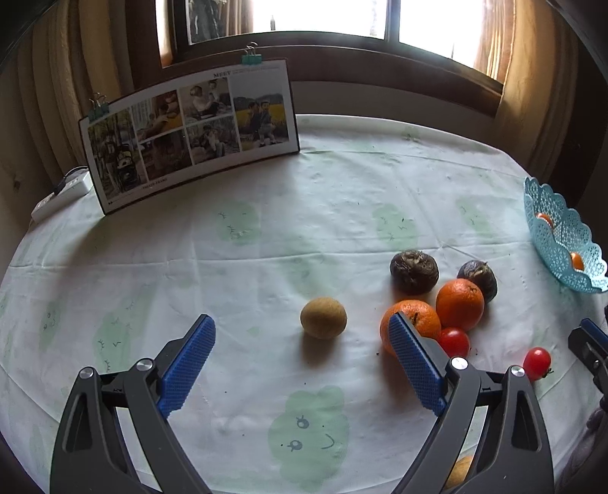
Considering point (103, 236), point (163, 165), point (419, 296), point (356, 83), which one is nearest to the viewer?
point (419, 296)

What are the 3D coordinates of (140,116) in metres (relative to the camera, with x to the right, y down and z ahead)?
(-0.199, -0.166, 0.200)

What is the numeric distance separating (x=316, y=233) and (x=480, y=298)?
14.6cm

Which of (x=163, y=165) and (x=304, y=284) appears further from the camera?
(x=163, y=165)

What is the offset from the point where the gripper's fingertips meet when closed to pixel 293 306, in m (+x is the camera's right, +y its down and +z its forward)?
(-0.005, 0.004, 0.030)

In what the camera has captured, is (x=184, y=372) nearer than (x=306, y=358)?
Yes

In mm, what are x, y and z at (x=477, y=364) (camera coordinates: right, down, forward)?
(131, 84, 121)

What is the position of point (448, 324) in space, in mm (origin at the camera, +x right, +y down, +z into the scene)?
(100, 50, 131)

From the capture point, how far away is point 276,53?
47.4cm

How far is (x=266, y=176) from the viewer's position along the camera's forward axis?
27.1cm

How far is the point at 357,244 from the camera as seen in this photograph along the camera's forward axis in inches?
7.83

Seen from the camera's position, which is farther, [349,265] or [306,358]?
[349,265]

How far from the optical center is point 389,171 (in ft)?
0.923

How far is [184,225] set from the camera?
0.216m

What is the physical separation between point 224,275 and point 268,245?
0.046m

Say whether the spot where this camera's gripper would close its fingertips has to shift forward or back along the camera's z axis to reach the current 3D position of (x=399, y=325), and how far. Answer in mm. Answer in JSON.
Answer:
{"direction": "back", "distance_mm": 33}

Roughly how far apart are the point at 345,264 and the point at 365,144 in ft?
0.799

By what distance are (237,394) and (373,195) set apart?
0.230 m

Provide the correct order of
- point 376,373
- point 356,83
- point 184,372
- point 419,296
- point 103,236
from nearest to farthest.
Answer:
1. point 184,372
2. point 376,373
3. point 419,296
4. point 103,236
5. point 356,83

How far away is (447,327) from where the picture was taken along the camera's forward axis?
12.8 cm

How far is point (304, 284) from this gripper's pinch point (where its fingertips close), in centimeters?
4.3

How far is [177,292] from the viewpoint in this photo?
16.6cm

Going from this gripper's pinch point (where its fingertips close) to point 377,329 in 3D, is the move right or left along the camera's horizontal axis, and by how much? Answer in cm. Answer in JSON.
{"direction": "right", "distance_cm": 5.2}

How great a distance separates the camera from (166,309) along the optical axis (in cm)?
15.5

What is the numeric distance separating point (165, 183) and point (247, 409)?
0.273 meters

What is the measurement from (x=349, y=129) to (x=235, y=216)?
270mm

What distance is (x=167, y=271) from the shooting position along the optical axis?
0.585 ft
